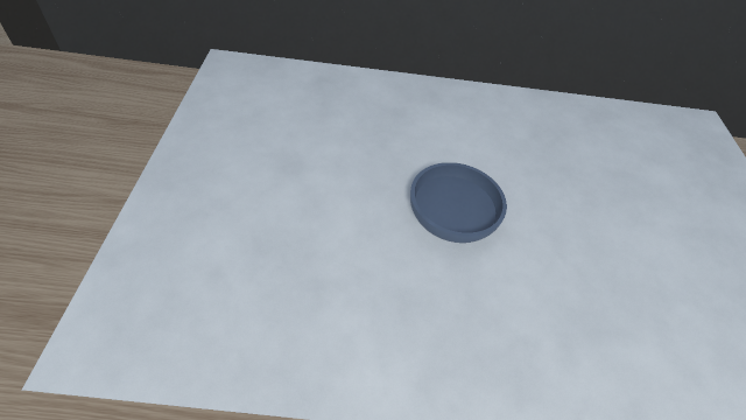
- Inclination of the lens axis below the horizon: 50°
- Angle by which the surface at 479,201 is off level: 0°
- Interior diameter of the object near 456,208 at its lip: 8.7cm
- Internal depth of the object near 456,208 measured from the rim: 1.4cm
